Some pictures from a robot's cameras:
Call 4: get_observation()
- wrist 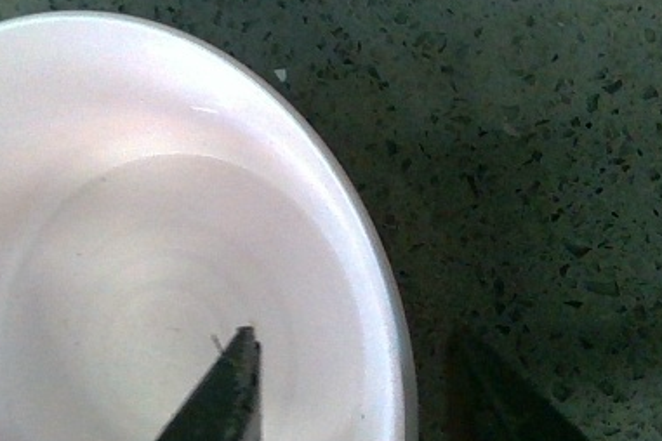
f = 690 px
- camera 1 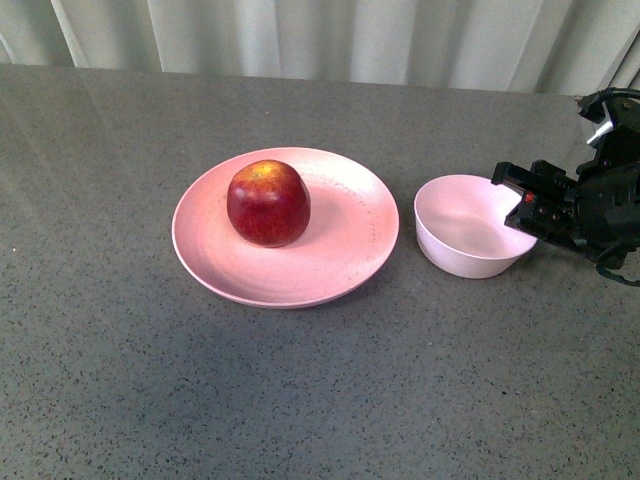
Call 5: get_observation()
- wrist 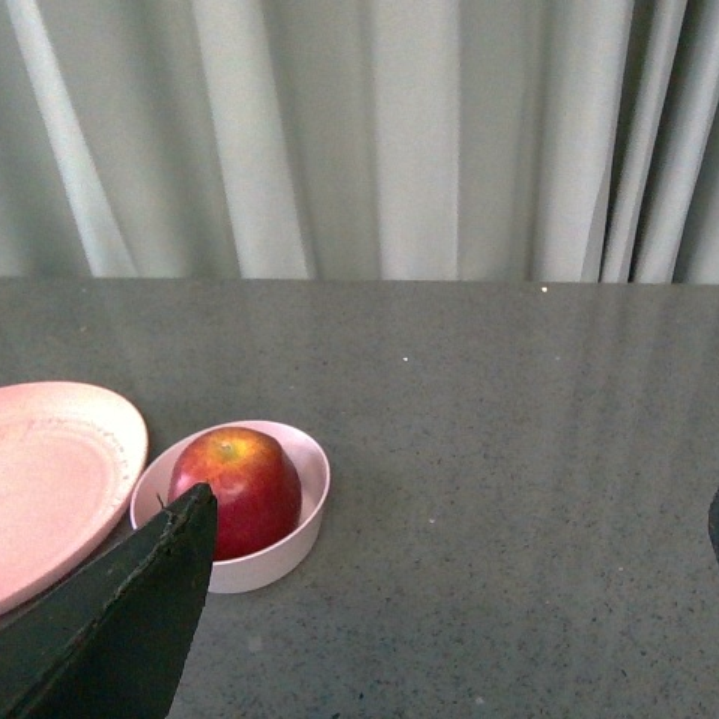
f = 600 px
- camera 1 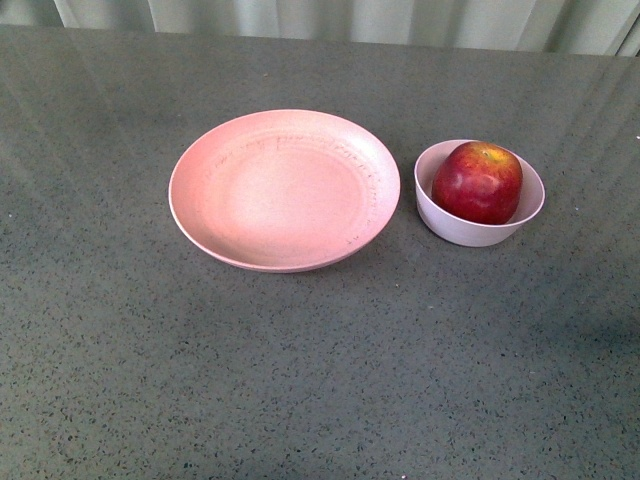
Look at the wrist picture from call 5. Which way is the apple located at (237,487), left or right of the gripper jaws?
Left
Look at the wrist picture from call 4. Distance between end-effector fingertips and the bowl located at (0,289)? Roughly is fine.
Roughly 9 cm
